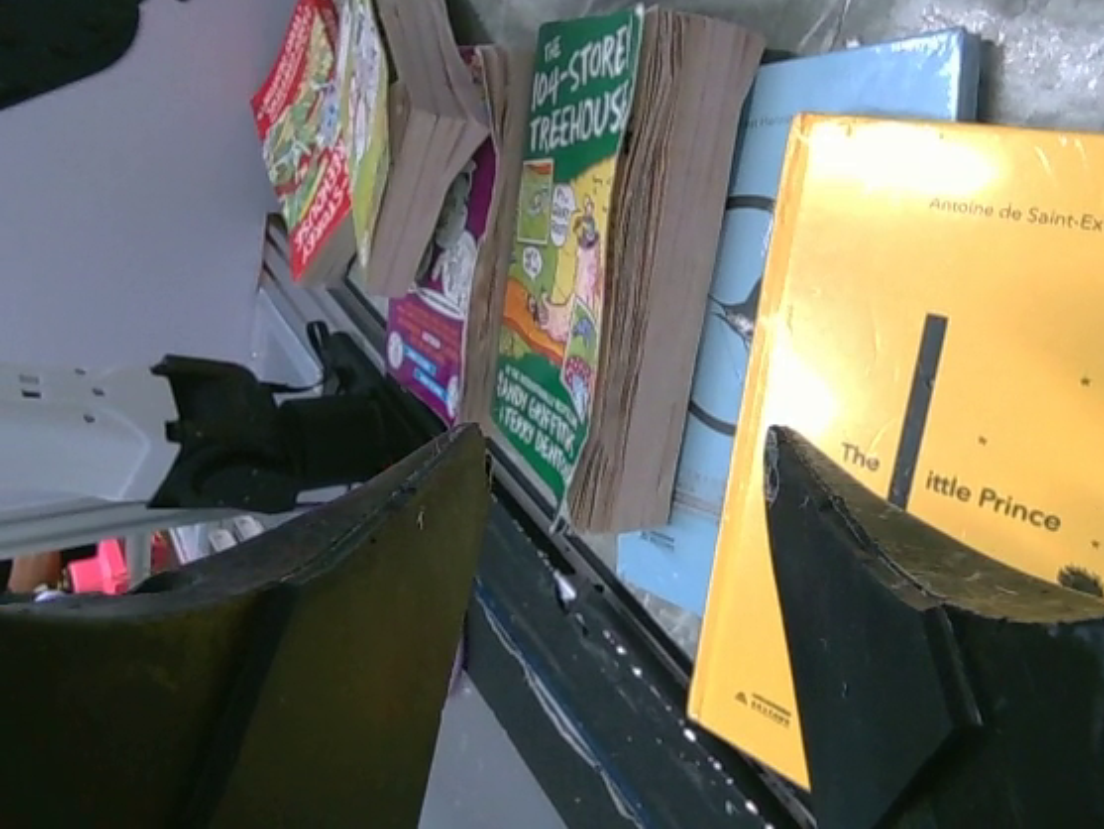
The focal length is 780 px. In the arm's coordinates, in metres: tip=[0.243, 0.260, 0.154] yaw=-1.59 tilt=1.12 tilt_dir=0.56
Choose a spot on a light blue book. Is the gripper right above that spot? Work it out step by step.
Light blue book: at (922, 76)
Going straight down, the gripper lands at: (925, 407)
Gap right in the picture ~ -0.008 m
Gap up in the picture ~ 0.099 m
Picture right, in the arm's axes = (cos(yaw), sin(yaw)) = (cos(-1.59), sin(-1.59)) = (-0.019, -1.000)
Picture up, in the arm's axes = (-sin(yaw), cos(yaw)) = (1.000, -0.019)
Move = gap right * picture right + gap up * picture up = -0.008 * (-0.019, -1.000) + 0.099 * (1.000, -0.019) = (0.099, 0.006) m
Target = tip + move = (0.243, 0.260) + (0.099, 0.006) = (0.342, 0.266) m
Length of the move = sqrt(0.099**2 + 0.006**2) = 0.099 m
Lined up (within 0.02 m)? 0.099 >= 0.02, so no
